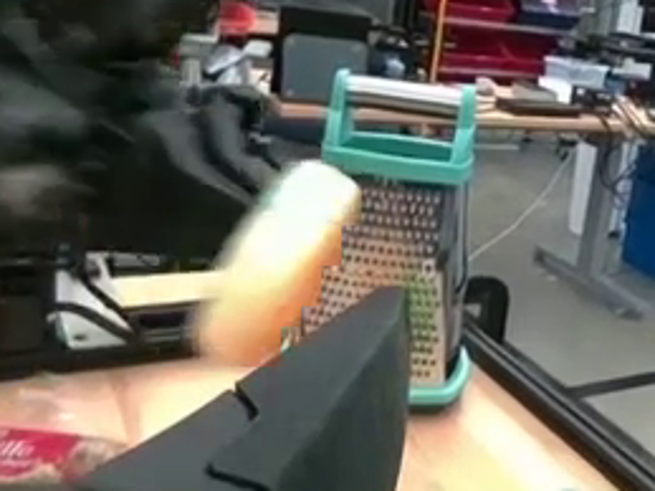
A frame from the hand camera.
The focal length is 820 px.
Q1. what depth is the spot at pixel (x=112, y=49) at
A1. Depth: 34.3 centimeters.

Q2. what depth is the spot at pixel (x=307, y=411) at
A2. Depth: 7.3 centimeters.

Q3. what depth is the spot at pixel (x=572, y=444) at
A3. Depth: 62.8 centimeters.

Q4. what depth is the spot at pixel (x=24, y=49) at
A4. Depth: 34.1 centimeters.

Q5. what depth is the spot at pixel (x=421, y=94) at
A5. Depth: 62.2 centimeters.

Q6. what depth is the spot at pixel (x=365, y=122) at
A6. Depth: 63.5 centimeters.

